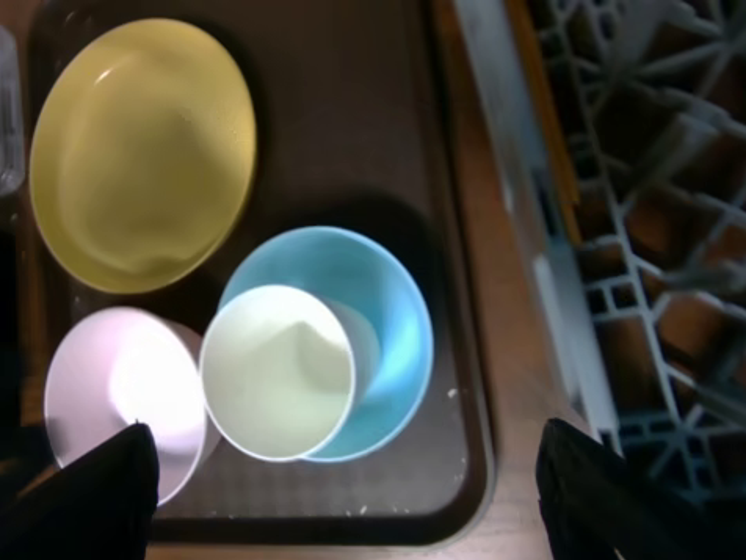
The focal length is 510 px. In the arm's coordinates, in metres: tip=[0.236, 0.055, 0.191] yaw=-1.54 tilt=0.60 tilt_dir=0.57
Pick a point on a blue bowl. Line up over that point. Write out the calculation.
Blue bowl: at (326, 261)
Going straight down, the gripper lands at: (458, 369)
Offset right in the picture ≈ -0.071 m
Offset up in the picture ≈ 0.060 m
Picture right, in the arm's axes = (cos(yaw), sin(yaw)) = (cos(-1.54), sin(-1.54)) = (0.031, -1.000)
Picture up, in the arm's axes = (-sin(yaw), cos(yaw)) = (1.000, 0.031)
Move = offset right × picture right + offset up × picture up = -0.071 × (0.031, -1.000) + 0.060 × (1.000, 0.031) = (0.058, 0.073) m
Goal = tip + move = (0.236, 0.055) + (0.058, 0.073) = (0.294, 0.128) m
Distance to move = √(0.058² + 0.073²) = 0.093 m
Already lined up (within 0.02 m)? 0.093 ≥ 0.02, so no
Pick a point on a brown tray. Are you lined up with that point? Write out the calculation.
Brown tray: at (333, 57)
Going straight down, the gripper lands at: (458, 369)
Offset right in the picture ≈ -0.073 m
Offset up in the picture ≈ 0.189 m
Picture right, in the arm's axes = (cos(yaw), sin(yaw)) = (cos(-1.54), sin(-1.54)) = (0.031, -1.000)
Picture up, in the arm's axes = (-sin(yaw), cos(yaw)) = (1.000, 0.031)
Move = offset right × picture right + offset up × picture up = -0.073 × (0.031, -1.000) + 0.189 × (1.000, 0.031) = (0.187, 0.079) m
Goal = tip + move = (0.236, 0.055) + (0.187, 0.079) = (0.423, 0.134) m
Distance to move = √(0.187² + 0.079²) = 0.203 m
Lined up (within 0.02 m)? 0.203 ≥ 0.02, so no
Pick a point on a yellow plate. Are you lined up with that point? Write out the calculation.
Yellow plate: at (144, 141)
Going straight down, the gripper lands at: (458, 369)
Offset right in the picture ≈ -0.213 m
Offset up in the picture ≈ 0.152 m
Picture right, in the arm's axes = (cos(yaw), sin(yaw)) = (cos(-1.54), sin(-1.54)) = (0.031, -1.000)
Picture up, in the arm's axes = (-sin(yaw), cos(yaw)) = (1.000, 0.031)
Move = offset right × picture right + offset up × picture up = -0.213 × (0.031, -1.000) + 0.152 × (1.000, 0.031) = (0.145, 0.218) m
Goal = tip + move = (0.236, 0.055) + (0.145, 0.218) = (0.381, 0.273) m
Distance to move = √(0.145² + 0.218²) = 0.262 m
Lined up (within 0.02 m)? 0.262 ≥ 0.02, so no
